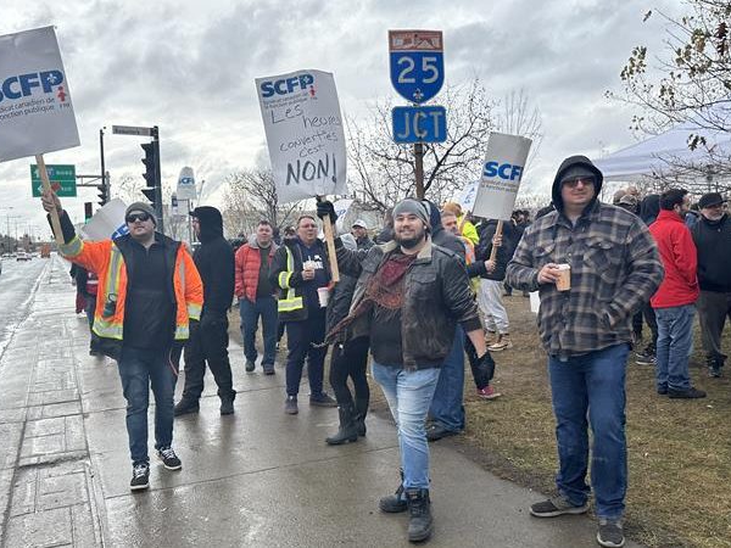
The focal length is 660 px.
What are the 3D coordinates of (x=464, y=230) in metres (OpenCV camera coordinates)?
(1.22, -0.54, 8.31)

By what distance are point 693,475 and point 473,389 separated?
287 cm

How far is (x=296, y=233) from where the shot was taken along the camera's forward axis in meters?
6.82

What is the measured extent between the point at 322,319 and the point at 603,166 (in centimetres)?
622

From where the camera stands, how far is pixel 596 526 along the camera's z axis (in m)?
3.87

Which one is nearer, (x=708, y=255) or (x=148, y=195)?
(x=708, y=255)

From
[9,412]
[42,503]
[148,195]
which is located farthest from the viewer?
[148,195]

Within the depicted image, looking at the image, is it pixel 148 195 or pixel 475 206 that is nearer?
pixel 475 206

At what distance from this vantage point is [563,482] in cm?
406

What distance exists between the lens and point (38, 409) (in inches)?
282

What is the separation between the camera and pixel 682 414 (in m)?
5.86

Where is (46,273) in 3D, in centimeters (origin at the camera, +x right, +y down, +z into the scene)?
(-2432, -5, 4884)

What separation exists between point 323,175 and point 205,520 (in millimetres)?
2963

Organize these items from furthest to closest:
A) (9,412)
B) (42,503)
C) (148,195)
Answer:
1. (148,195)
2. (9,412)
3. (42,503)

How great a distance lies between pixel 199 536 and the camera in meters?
3.89

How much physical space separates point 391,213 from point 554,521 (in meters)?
2.14

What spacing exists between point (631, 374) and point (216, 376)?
444cm

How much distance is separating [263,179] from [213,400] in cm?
2937

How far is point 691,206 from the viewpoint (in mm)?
9686

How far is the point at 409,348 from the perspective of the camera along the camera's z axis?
3.87 m

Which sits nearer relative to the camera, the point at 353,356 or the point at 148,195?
the point at 353,356

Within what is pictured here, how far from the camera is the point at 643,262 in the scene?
3656 mm

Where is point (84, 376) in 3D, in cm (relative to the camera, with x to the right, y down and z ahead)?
(-383, 140, 875)
